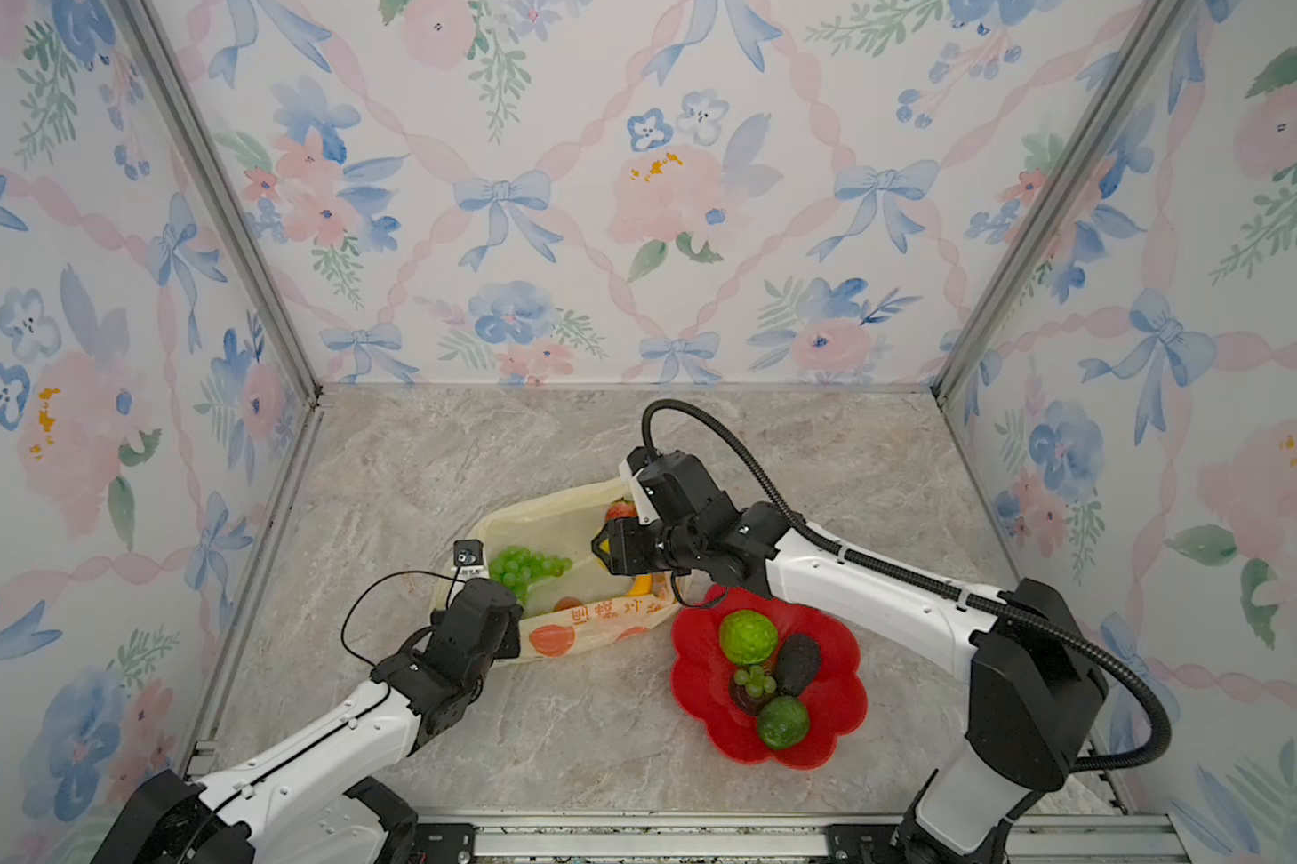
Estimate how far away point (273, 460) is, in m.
1.16
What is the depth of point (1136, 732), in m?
0.84
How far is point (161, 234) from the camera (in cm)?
85.0
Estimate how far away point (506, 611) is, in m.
0.67
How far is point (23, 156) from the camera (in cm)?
62.7
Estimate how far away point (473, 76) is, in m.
0.85
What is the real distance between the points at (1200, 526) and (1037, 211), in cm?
49.5
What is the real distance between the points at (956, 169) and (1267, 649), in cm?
68.0
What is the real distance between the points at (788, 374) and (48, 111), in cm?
110.7
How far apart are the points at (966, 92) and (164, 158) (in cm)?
104.6
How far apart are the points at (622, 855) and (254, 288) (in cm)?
96.8
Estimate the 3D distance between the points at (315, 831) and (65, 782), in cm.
31.8
